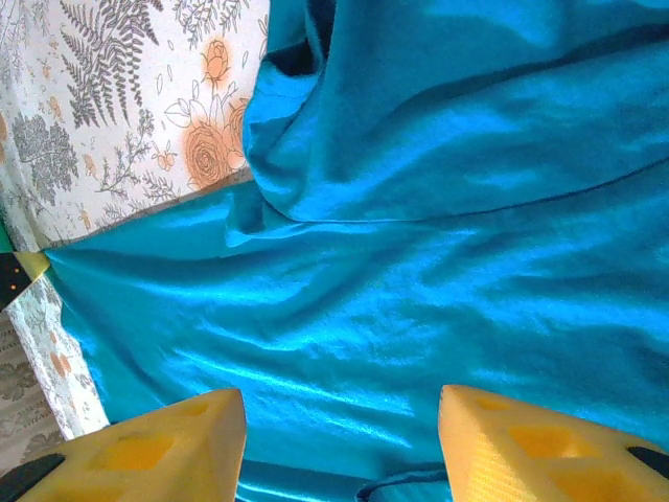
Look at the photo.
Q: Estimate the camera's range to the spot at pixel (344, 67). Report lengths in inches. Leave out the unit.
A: 6.4
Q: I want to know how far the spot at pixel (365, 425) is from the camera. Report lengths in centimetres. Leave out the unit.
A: 23.2
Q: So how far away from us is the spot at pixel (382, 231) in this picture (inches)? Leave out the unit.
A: 7.3
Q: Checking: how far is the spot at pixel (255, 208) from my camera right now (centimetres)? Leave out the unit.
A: 21.9
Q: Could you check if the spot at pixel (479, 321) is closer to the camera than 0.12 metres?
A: no
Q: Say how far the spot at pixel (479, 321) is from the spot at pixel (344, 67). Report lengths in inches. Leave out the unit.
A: 4.6
